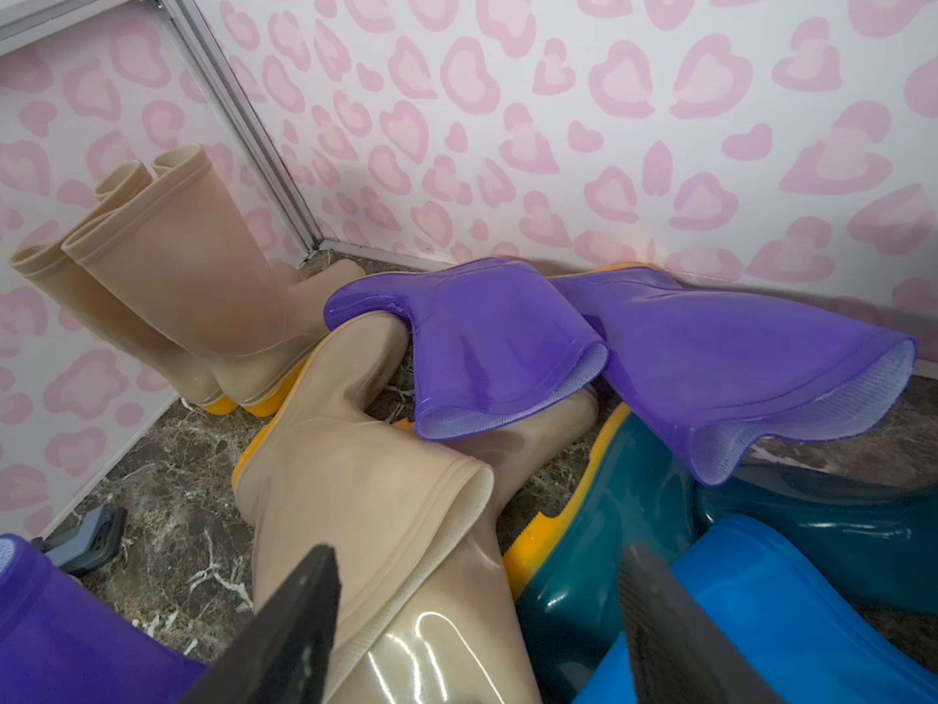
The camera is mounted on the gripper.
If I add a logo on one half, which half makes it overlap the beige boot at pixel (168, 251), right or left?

left

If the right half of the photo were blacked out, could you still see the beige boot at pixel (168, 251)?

yes

